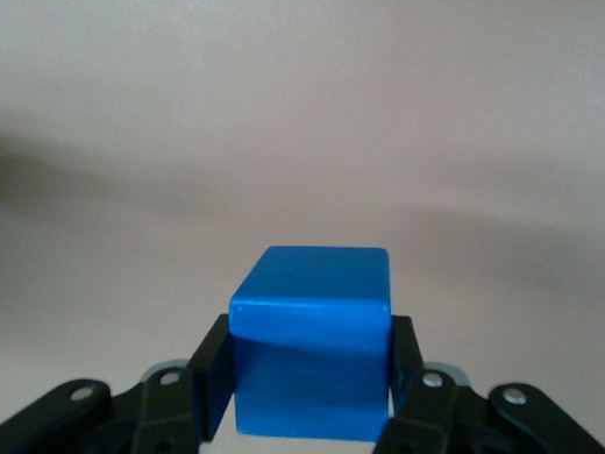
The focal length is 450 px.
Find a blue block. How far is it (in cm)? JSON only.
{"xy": [310, 313], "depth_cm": 13.1}
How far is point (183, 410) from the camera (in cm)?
10.2
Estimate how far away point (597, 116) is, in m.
0.412
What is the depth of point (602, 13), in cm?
39.2
